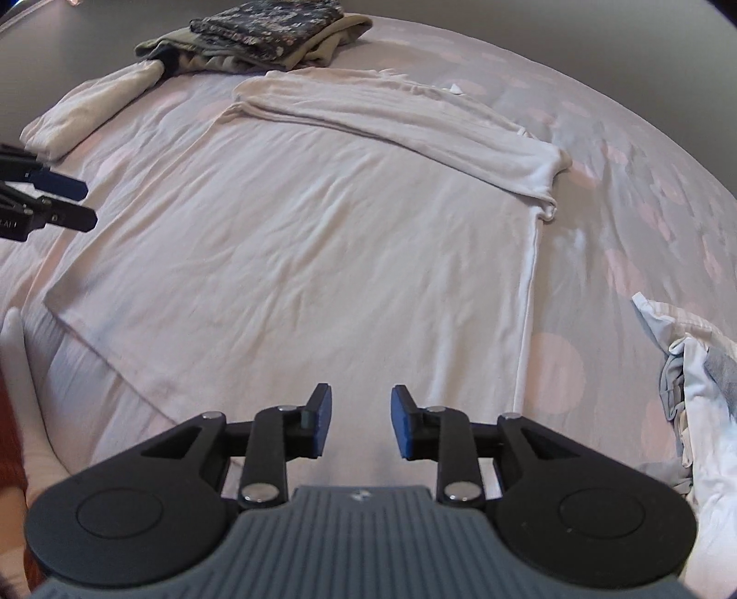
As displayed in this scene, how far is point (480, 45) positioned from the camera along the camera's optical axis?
0.726 m

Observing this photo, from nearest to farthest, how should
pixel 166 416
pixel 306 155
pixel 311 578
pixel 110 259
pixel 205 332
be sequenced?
pixel 311 578, pixel 166 416, pixel 205 332, pixel 110 259, pixel 306 155

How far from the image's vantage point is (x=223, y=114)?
403 mm

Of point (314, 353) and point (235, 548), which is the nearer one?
point (235, 548)

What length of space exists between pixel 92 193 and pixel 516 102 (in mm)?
694

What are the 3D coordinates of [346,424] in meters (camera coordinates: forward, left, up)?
(0.219, 0.012, -0.077)

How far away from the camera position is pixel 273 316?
257 mm

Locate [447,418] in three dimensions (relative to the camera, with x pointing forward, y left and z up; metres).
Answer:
(0.093, -0.024, -0.031)

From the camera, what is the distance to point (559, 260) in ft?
1.003

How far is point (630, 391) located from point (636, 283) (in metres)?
0.137

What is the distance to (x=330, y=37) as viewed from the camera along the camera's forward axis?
1.662 ft

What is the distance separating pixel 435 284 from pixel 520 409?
0.397 ft

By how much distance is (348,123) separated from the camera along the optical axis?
0.399 meters

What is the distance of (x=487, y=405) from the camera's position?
229mm

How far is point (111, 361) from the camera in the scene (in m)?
0.227

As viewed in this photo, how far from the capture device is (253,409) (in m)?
0.220

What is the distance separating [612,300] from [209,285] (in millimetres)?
381

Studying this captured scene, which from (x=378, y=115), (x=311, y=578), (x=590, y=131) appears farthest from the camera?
(x=590, y=131)

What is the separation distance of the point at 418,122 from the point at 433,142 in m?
0.050

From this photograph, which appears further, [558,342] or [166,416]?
[558,342]

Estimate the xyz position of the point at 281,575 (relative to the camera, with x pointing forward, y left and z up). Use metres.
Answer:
(0.037, 0.012, -0.038)

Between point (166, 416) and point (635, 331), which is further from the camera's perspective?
point (635, 331)

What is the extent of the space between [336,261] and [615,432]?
0.279 m
